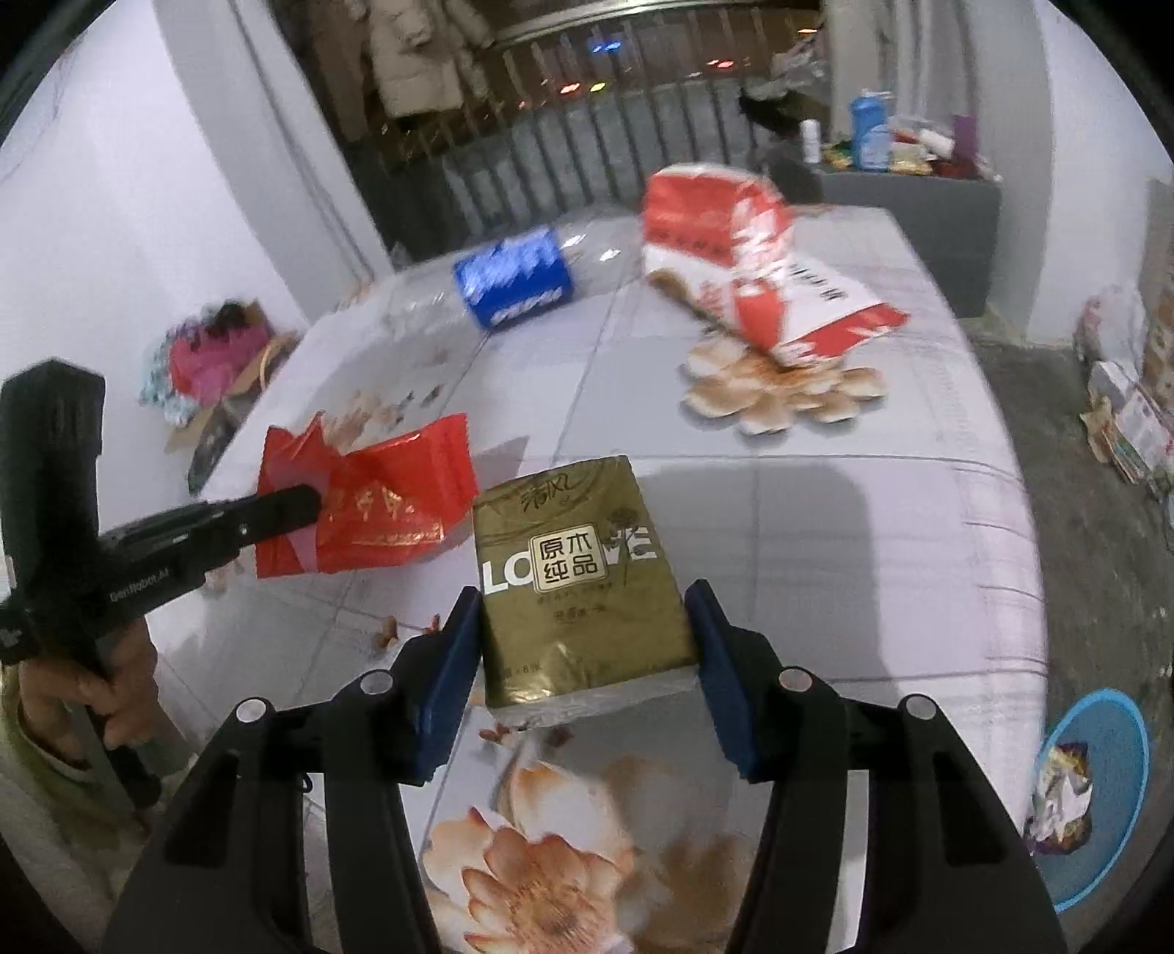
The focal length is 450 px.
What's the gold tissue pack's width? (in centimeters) 4.9
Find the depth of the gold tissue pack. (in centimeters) 11.4
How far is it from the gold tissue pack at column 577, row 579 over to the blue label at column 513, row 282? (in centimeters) 24.8
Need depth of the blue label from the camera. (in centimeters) 29.2
